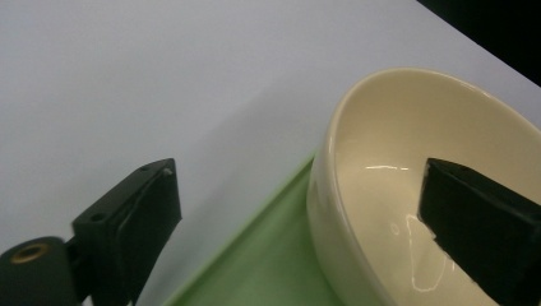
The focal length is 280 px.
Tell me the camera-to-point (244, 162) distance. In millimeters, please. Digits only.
153
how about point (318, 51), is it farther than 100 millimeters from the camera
Yes
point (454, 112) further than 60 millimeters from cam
Yes
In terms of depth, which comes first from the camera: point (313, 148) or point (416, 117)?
point (416, 117)
